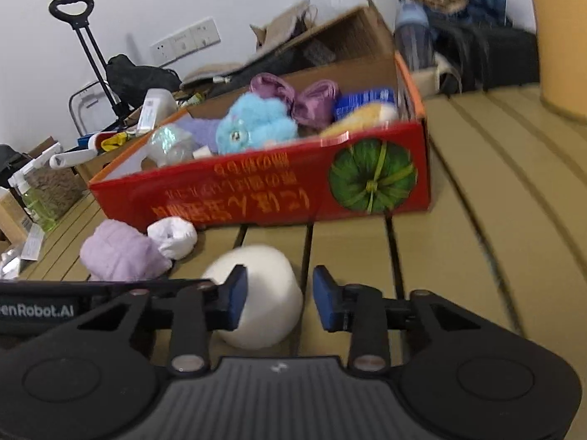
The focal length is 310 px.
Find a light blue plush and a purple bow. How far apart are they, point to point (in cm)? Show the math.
Light blue plush: at (255, 121), depth ≈ 31.8 cm
Purple bow: at (310, 109), depth ≈ 34.8 cm
Offset across the image ≈ 6.6 cm
Depth offset = 34.8 − 31.8 = 3.0 cm
Distance = √(offset across the image² + depth offset²) = √(6.6² + 3.0²) = 7.2 cm
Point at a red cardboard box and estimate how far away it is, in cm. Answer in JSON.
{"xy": [373, 170], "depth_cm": 18.9}
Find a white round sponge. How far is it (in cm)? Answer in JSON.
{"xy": [273, 306], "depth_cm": 15.1}
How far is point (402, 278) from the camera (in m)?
0.164
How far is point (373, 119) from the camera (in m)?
0.227
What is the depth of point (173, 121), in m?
0.424
